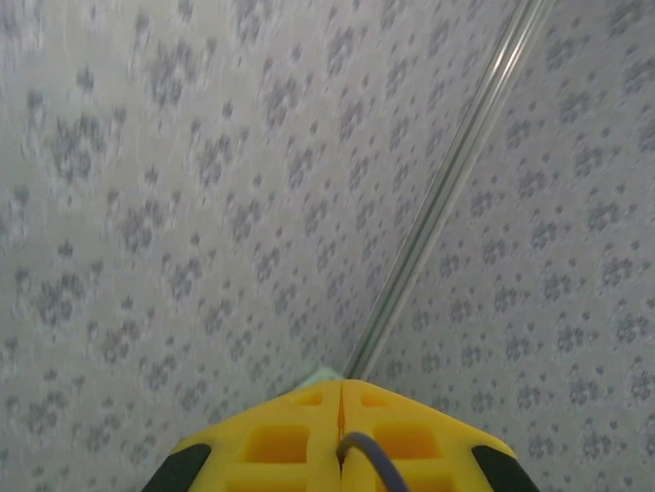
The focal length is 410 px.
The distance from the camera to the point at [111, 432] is 46 centimetres.
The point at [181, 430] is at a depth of 57 centimetres.
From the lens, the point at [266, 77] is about 38 centimetres away.
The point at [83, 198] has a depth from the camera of 31 centimetres.
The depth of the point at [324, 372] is 84 centimetres.
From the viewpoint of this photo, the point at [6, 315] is 32 centimetres away.
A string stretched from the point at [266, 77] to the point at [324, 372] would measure 62 centimetres.
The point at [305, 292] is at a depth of 62 centimetres.
